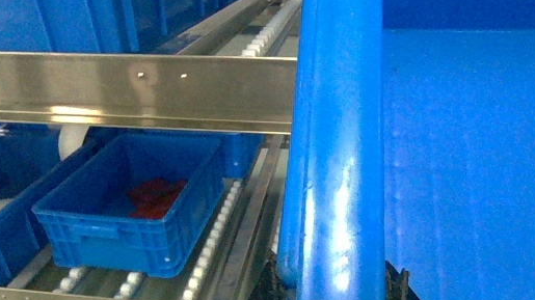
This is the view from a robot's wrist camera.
**Cutting the print down the middle and keeping only the right piece, would you still have most of the small blue bin located at 5,166?**
no

**Pulling the smaller blue bin located at 83,216 toward the side edge of the photo it's farthest from: right or left?**
right

**If a crop mistakenly cut the small blue bin located at 5,166 out of the photo, which half was kept, right or left?**
right

**If the goal is to get the smaller blue bin located at 83,216 farther from the photo's vertical midline, should I tap its left or right side?**
right

